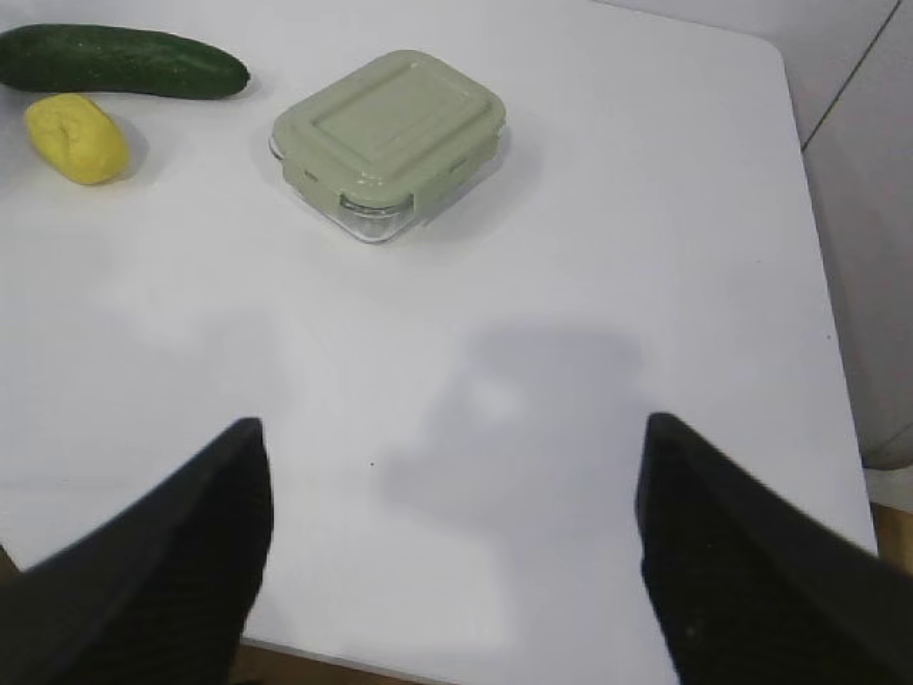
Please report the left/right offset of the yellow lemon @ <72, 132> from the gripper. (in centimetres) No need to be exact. 22 to the left
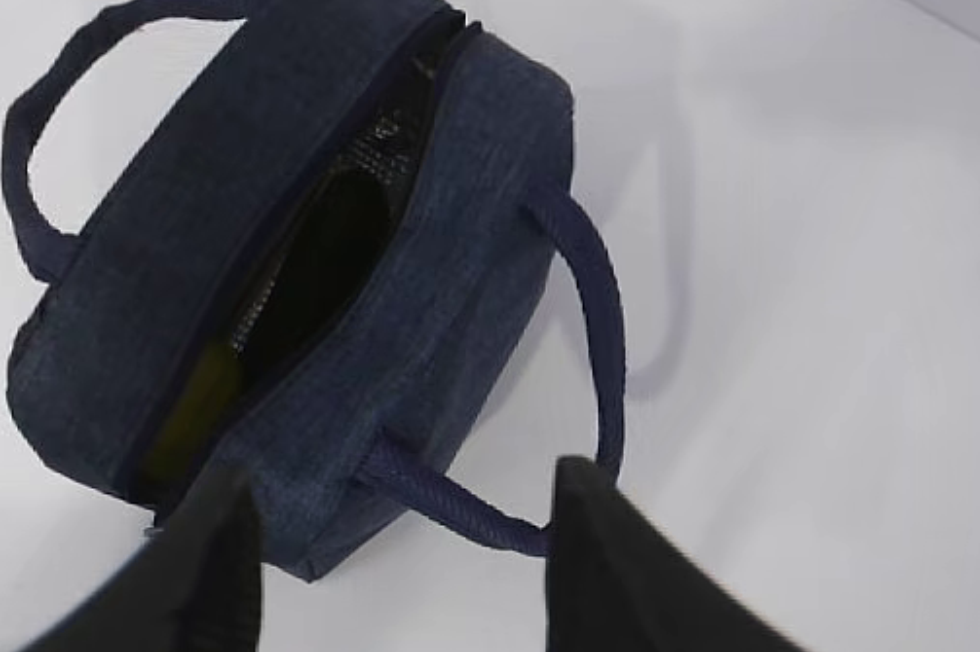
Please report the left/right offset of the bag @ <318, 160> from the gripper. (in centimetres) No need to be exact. 2 to the left
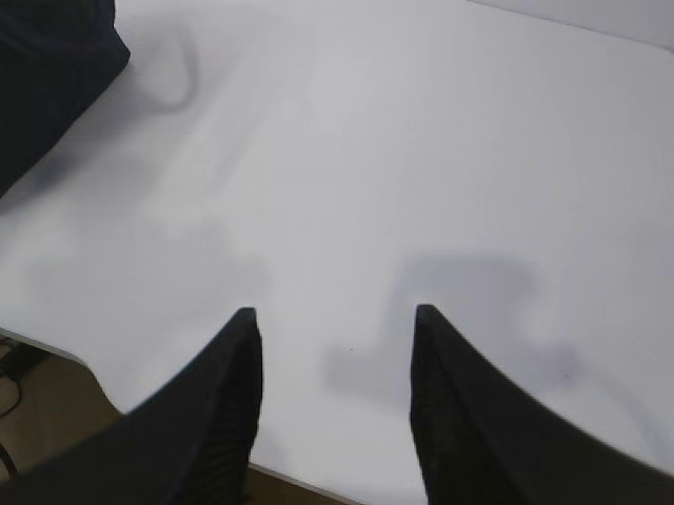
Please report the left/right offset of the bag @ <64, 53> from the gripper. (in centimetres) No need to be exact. 17 to the left
